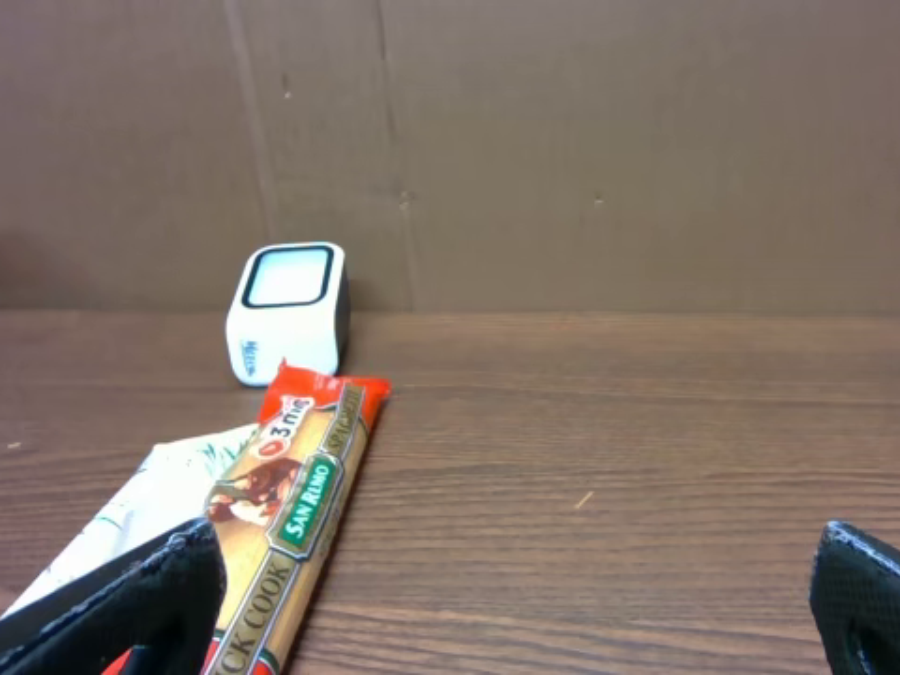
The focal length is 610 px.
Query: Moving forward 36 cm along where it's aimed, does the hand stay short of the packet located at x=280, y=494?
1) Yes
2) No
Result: 2
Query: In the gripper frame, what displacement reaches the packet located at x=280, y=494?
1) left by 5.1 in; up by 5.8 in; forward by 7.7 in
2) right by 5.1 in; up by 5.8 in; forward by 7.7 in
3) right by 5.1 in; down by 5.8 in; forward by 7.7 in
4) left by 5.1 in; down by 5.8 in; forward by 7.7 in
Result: 4
